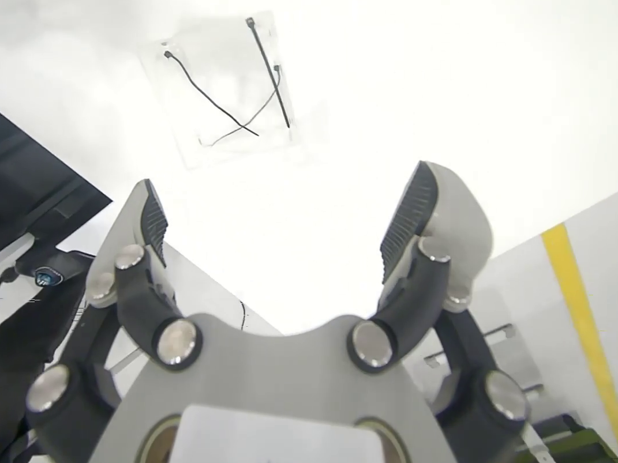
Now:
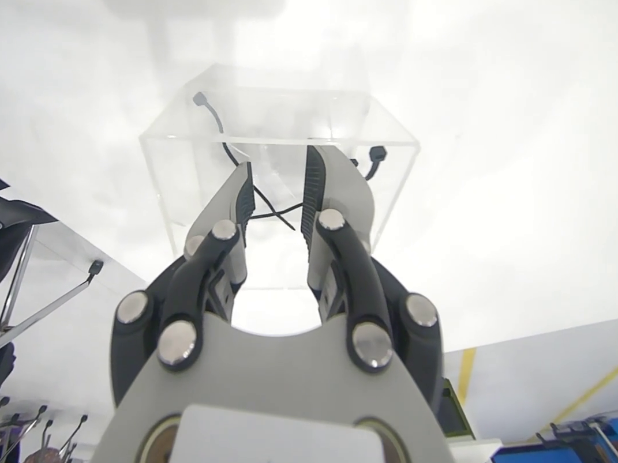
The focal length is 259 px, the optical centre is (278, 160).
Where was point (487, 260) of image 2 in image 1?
[405, 149]
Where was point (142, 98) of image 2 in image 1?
[115, 72]
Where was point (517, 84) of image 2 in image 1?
[321, 0]
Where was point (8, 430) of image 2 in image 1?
out of view
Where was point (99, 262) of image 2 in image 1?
hidden
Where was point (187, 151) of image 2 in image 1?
[149, 102]
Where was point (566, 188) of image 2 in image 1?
[414, 63]
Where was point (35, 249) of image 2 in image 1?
hidden
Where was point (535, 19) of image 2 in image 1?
out of view
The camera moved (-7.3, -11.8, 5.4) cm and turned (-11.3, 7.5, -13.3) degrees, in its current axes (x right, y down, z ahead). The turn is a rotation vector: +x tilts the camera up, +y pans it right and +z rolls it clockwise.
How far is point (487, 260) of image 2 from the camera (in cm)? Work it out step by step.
Same point in image 1: (405, 149)
Lens distortion: small
Corrected for the turn = (405, 149) rotated by (11.3, -7.5, 13.3) degrees = (372, 124)
Shift in y = 124 - 260 = -136 px
Pixels from centre = 124 - 160 = -36 px
Depth = (focal length * move down - pixels from centre * move ahead) / shift = (259 * (-11.8) - (-36) * 5.4) / (-136) = (-3056.2 - (-194.4)) / (-136) = -2861.8 / (-136) = 21.0 cm
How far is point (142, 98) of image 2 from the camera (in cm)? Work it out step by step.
Same point in image 1: (115, 72)
Lens distortion: small
Corrected for the turn = (115, 72) rotated by (11.3, -7.5, 13.3) degrees = (78, -52)
Shift in y = -52 - 98 = -150 px
Pixels from centre = -52 - 160 = -212 px
Depth = (focal length * move down - pixels from centre * move ahead) / shift = (259 * (-11.8) - (-212) * 5.4) / (-150) = (-3056.2 - (-1144.8)) / (-150) = -1911.4 / (-150) = 12.7 cm
